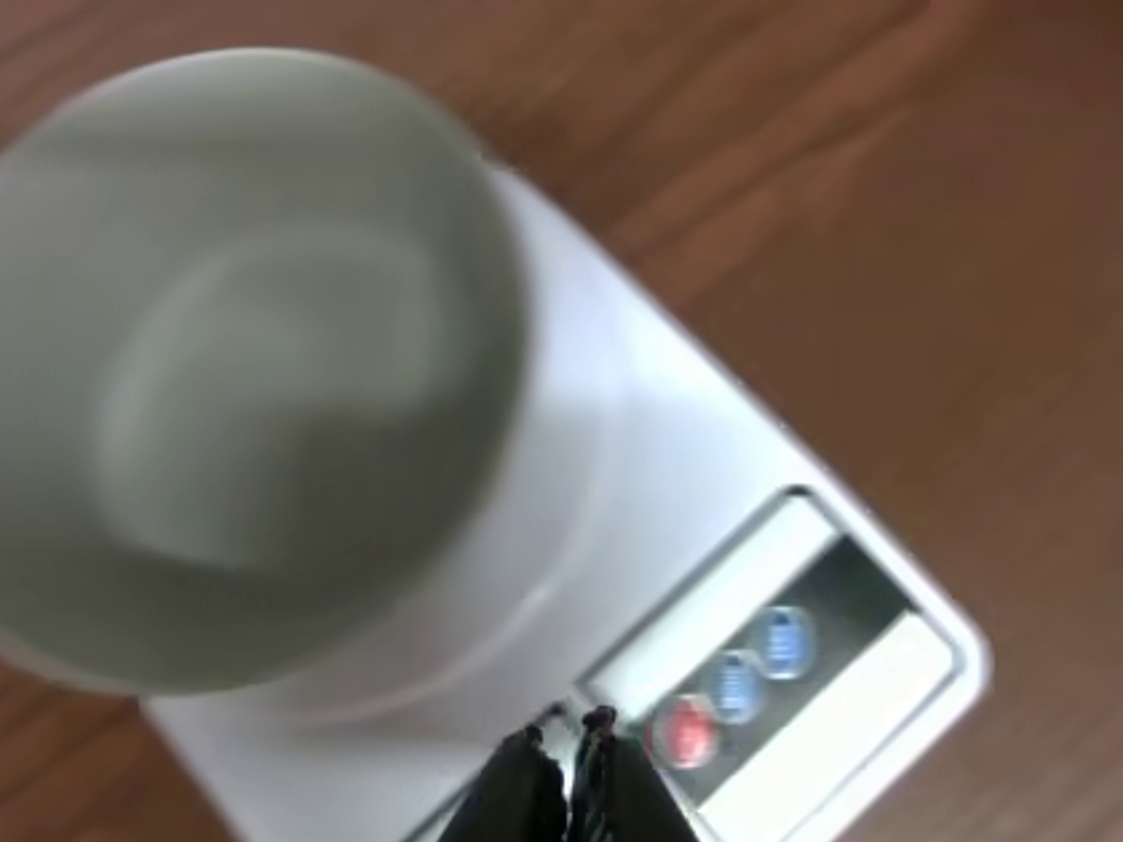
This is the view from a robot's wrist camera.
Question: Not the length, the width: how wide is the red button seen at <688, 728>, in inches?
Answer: 0.6 in

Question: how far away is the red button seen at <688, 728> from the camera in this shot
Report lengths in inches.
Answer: 7.5 in

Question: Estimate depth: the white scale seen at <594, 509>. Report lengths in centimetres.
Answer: 19.7 cm

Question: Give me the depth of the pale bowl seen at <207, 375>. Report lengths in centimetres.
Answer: 19.8 cm

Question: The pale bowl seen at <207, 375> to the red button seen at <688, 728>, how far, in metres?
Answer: 0.134 m

